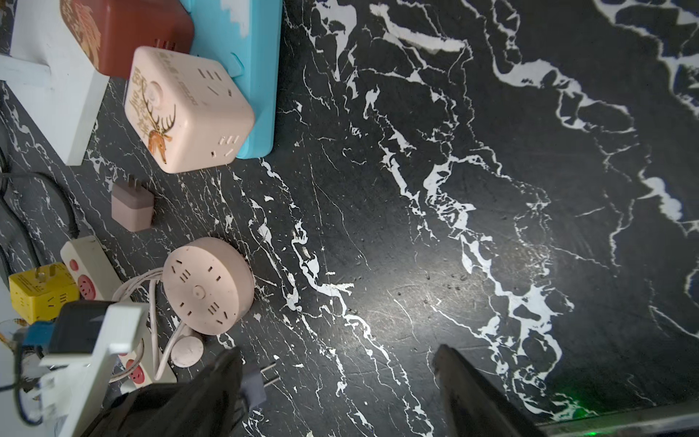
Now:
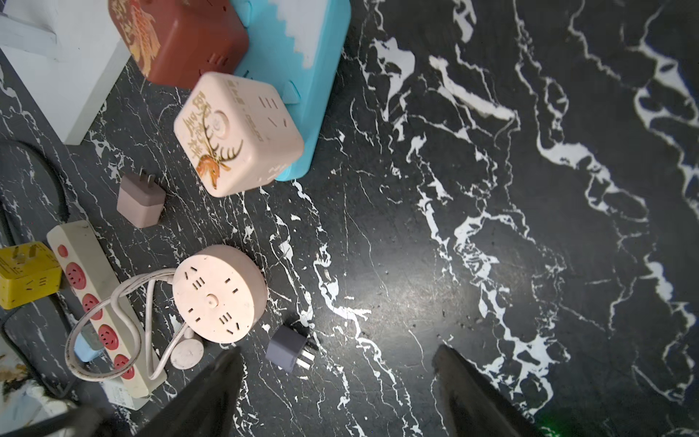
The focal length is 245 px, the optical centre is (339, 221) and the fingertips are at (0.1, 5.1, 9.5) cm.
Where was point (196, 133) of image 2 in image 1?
[141, 111]
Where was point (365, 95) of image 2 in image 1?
[314, 60]
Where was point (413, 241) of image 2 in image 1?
[383, 201]
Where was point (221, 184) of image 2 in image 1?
[169, 156]
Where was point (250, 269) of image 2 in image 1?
[232, 256]
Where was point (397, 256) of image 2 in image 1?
[369, 220]
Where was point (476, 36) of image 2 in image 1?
out of view
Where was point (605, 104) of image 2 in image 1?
[560, 8]
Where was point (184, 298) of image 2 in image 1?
[175, 292]
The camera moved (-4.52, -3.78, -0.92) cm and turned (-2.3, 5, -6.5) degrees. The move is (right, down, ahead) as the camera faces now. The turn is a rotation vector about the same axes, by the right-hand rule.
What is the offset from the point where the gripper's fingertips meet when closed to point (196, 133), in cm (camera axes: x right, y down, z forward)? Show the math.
Same point in image 1: (141, 111)
Lens distortion: small
Corrected for the turn = (141, 111) rotated by (2.3, -5, 6.5) degrees = (114, 64)
Disparity in x = 114 - 196 = -82 px
Pixels from centre = 114 - 339 = -225 px
Depth = (focal length × move right - pixels from centre × move ahead) / disparity = (245 × (-4.52) - (-225) × (-0.92)) / (-82) = (-1107.4 - 207) / (-82) = -1314.4 / (-82) = 16.0 cm
Right of the camera ≈ -9.3 cm
Down from the camera ≈ -5.4 cm
From the fingertips = (right, down, depth) - fingertips = (-9.3, -5.4, 16.0) - (0.1, 5.1, 9.5) = (-9.4, -10.5, 6.5) cm
Between the fingers? no
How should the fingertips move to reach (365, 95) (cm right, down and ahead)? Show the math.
Same point in image 1: (314, 60)
Lens distortion: small
Corrected for the turn = (314, 60) rotated by (2.3, -5, 6.5) degrees = (311, 41)
Disparity in x = 311 - 365 = -54 px
Pixels from centre = 311 - 339 = -28 px
Depth = (focal length × move right - pixels from centre × move ahead) / disparity = (245 × (-4.52) - (-28) × (-0.92)) / (-54) = (-1107.4 - 25.76) / (-54) = -1133.16 / (-54) = 21.0 cm
Right of the camera ≈ 2.2 cm
Down from the camera ≈ -10.1 cm
From the fingertips = (right, down, depth) - fingertips = (2.2, -10.1, 21.0) - (0.1, 5.1, 9.5) = (2.1, -15.2, 11.5) cm
Between the fingers? no
